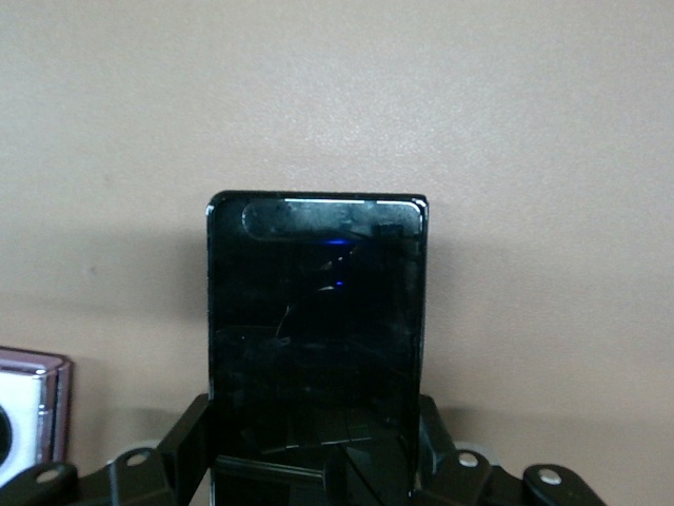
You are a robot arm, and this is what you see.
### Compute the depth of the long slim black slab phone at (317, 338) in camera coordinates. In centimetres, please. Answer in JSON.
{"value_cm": 13}

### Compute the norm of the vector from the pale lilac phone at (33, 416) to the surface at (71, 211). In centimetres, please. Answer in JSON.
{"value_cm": 7}

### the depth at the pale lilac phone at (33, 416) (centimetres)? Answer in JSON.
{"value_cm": 13}

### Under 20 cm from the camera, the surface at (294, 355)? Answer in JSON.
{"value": true}

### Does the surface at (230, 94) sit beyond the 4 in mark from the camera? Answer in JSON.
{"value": true}

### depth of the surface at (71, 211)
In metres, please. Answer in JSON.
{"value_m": 0.14}

